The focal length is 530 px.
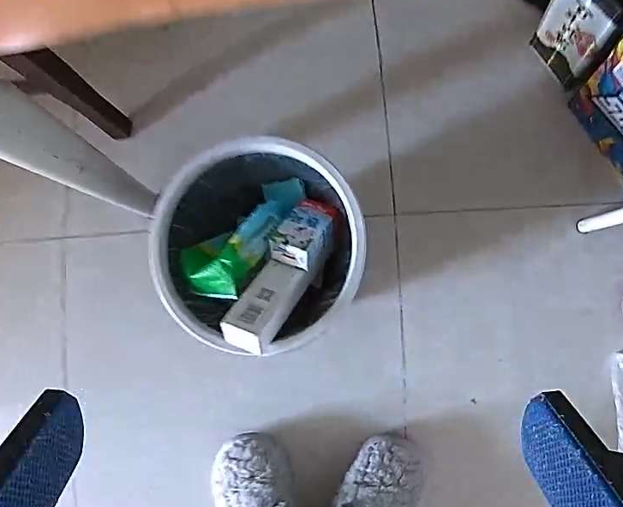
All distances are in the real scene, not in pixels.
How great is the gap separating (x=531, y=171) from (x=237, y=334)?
23.08 inches

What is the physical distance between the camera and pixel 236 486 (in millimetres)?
760

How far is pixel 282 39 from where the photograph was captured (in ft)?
3.052

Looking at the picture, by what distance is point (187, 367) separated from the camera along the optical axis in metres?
0.861

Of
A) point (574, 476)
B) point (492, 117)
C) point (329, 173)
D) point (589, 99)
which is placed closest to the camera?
point (574, 476)

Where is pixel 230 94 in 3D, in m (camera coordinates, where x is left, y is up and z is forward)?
(0.146, 0.288, 0.925)

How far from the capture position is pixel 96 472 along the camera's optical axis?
0.851 meters

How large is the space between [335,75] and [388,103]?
109 millimetres

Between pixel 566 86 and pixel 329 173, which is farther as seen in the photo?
pixel 566 86

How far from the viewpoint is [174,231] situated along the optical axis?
63.5cm

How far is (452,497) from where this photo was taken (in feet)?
2.576

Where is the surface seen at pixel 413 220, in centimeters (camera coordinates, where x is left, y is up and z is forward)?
(-16.8, 5.3, 85.8)

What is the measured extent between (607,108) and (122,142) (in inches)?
33.83

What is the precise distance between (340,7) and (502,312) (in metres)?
0.627

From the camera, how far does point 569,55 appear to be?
0.779 metres

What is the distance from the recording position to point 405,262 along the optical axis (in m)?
0.850

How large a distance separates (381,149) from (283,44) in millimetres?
277

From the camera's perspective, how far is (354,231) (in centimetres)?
58.6

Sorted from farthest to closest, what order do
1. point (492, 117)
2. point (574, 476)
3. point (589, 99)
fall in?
point (492, 117), point (589, 99), point (574, 476)

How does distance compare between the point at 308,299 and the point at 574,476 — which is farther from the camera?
the point at 308,299

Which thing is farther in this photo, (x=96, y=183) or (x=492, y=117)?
(x=492, y=117)

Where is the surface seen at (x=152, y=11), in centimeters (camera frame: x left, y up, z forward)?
(6.8, 10.4, 20.4)

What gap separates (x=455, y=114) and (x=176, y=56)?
53.5cm
